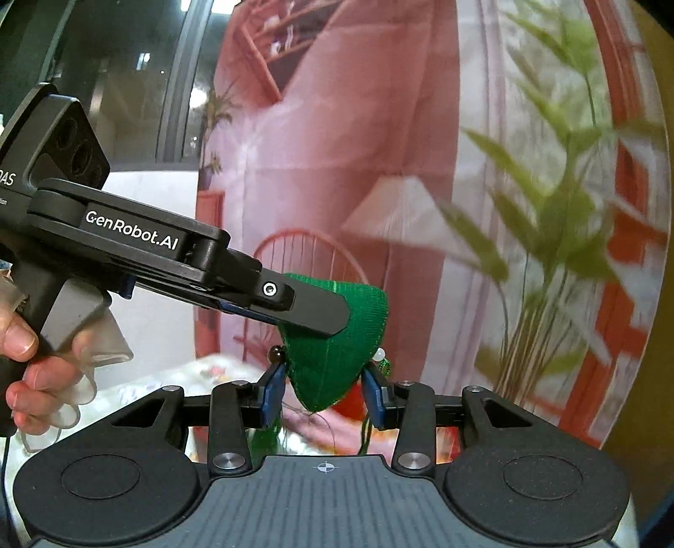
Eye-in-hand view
Guess how far the spot at x=573, y=279 is from the lens. Report lengths in inches. No need to be exact. 14 inches
Estimate depth: the spot at x=569, y=423. Report lengths in inches. No need to be exact. 15 inches
I'm trying to tell which is farther from the camera, the spot at x=557, y=410 or the spot at x=160, y=269. the spot at x=557, y=410
For this image, determine the depth of the spot at x=187, y=340. Report lengths in inches. No need to be exact. 47 inches
Depth comparison between the spot at x=203, y=78 and the spot at x=205, y=127: which is farther? the spot at x=203, y=78
